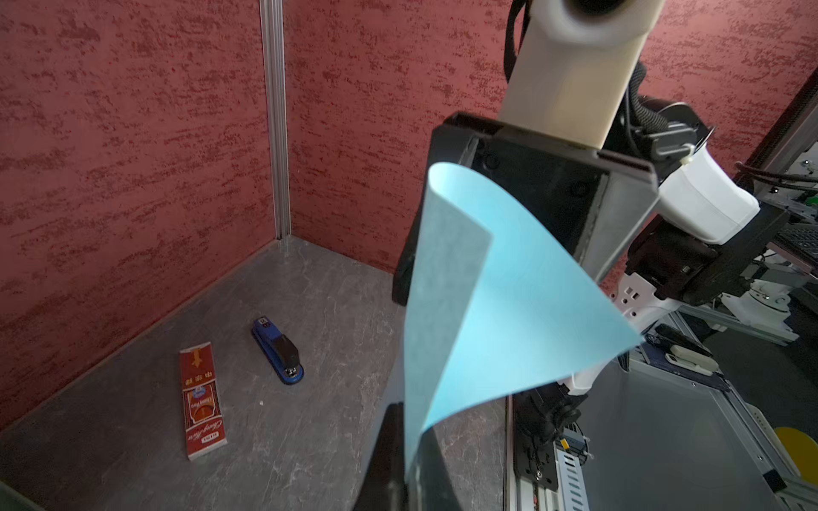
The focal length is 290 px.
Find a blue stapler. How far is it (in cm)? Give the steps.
Location: (279, 351)
Edge pixels: (258, 317), (299, 380)
Span in pixels = sqrt((299 - 258)**2 + (380 - 317)**2) = 75 px
True span ~ 15.1 cm
Distance from the camera = focal length * true span / span in pixels = 290 * 15.1 / 75 = 58.4 cm
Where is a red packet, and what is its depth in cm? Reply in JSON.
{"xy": [200, 398], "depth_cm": 47.4}
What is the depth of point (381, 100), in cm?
68.0
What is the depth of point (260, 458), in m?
0.439
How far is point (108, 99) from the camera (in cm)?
42.9
